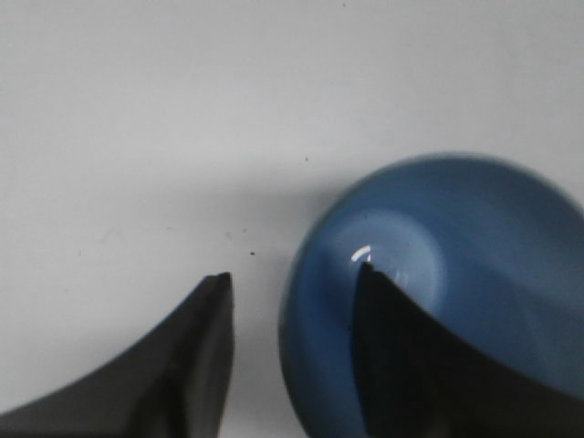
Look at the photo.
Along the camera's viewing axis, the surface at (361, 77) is 178 millimeters out.
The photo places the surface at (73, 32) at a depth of 171 millimeters.
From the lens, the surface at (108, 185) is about 170 millimeters away.
